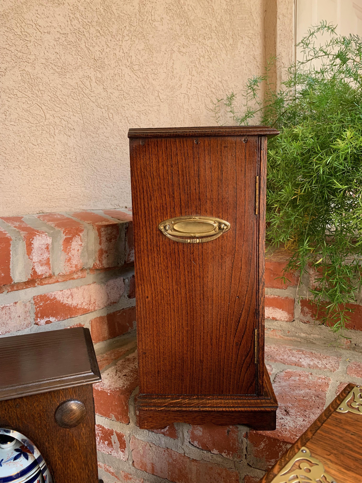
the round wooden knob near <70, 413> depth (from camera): 676 mm
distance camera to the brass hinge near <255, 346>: 735 mm
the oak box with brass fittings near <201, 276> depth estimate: 720 mm
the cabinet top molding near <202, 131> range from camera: 684 mm
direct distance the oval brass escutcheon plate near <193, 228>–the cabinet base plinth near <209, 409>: 281 mm
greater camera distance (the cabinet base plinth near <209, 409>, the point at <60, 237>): the point at <60, 237>
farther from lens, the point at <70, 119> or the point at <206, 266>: the point at <70, 119>
